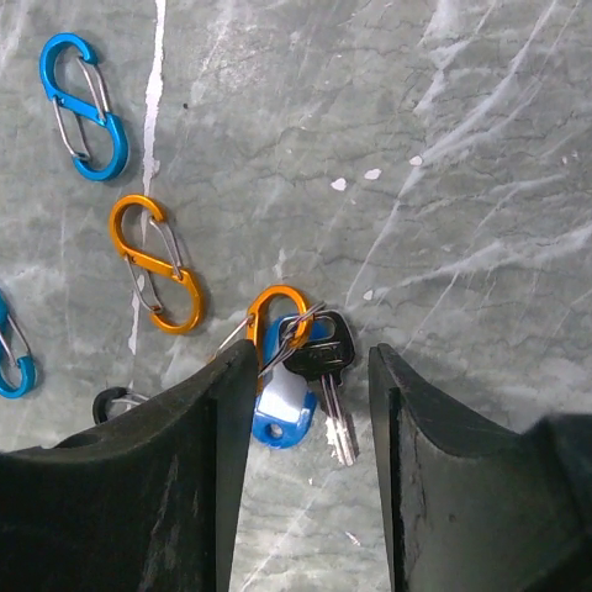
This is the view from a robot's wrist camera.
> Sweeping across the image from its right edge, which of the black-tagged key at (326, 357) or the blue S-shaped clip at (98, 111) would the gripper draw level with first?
the black-tagged key
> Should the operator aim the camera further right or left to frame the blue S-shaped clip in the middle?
left
